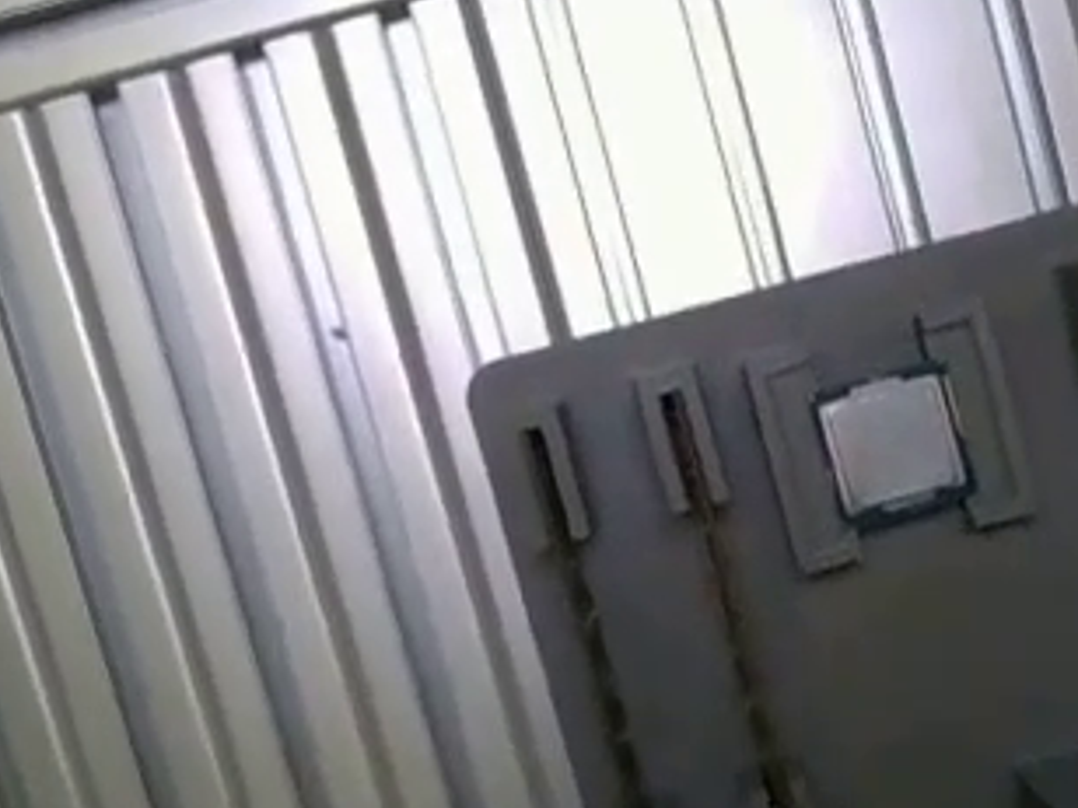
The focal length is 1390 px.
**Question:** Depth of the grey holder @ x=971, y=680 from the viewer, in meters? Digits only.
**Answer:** 0.375

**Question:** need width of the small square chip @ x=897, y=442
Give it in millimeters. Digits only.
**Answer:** 34

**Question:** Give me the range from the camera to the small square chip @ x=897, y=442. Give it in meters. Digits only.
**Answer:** 0.358

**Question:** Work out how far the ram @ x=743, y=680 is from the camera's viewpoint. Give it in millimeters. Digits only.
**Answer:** 372

